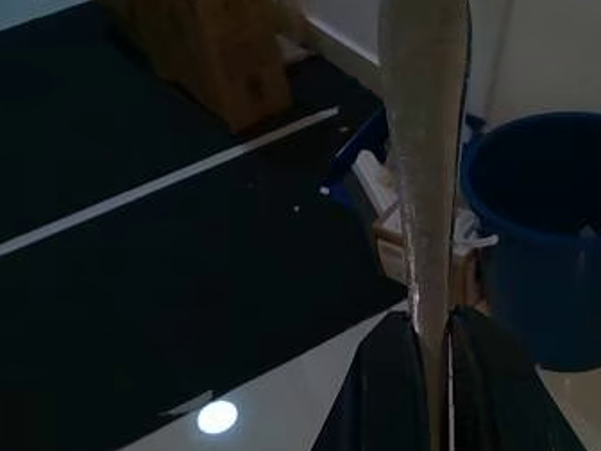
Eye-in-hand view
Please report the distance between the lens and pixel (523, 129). 98.4 centimetres
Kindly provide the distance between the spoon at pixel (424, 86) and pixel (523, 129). 91.9 centimetres
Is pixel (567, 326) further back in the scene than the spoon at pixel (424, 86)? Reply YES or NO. YES
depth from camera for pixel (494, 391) 8.0 centimetres
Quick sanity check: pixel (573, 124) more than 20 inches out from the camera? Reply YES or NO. YES
